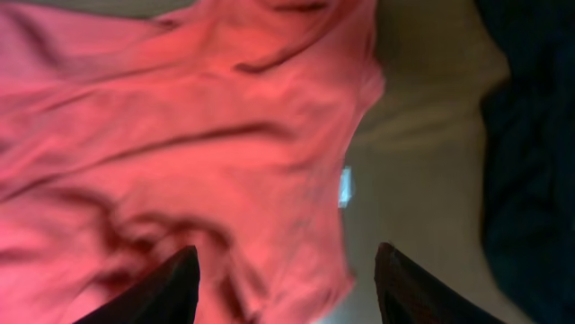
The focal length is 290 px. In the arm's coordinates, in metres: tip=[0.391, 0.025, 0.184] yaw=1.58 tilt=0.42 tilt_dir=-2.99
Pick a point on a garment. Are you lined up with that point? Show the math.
Garment: pixel (530, 107)
Where the gripper would land: (298, 195)
Offset right in the image ≈ 0.201 m
Offset up in the image ≈ 0.080 m
Image right, in the arm's axes = (cos(yaw), sin(yaw)) = (cos(1.58), sin(1.58)) = (-0.009, 1.000)
Image up, in the arm's axes = (-sin(yaw), cos(yaw)) = (-1.000, -0.009)
Move = offset right × image right + offset up × image up = 0.201 × (-0.009, 1.000) + 0.080 × (-1.000, -0.009) = (-0.082, 0.200) m
Target = tip + move = (0.391, 0.025) + (-0.082, 0.200) = (0.309, 0.225) m
Length of the move = √((-0.082)² + 0.200²) = 0.216 m
Lined up (within 0.02 m)? 0.216 ≥ 0.02, so no
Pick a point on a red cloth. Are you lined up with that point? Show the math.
Red cloth: pixel (181, 115)
Where the gripper would land: (298, 195)
Offset right in the image ≈ -0.117 m
Offset up in the image ≈ 0.078 m
Image right, in the arm's axes = (cos(yaw), sin(yaw)) = (cos(1.58), sin(1.58)) = (-0.009, 1.000)
Image up, in the arm's axes = (-sin(yaw), cos(yaw)) = (-1.000, -0.009)
Move = offset right × image right + offset up × image up = -0.117 × (-0.009, 1.000) + 0.078 × (-1.000, -0.009) = (-0.077, -0.118) m
Target = tip + move = (0.391, 0.025) + (-0.077, -0.118) = (0.314, -0.093) m
Length of the move = √((-0.077)² + (-0.118)²) = 0.141 m
Lined up (within 0.02 m)? 0.141 ≥ 0.02, so no
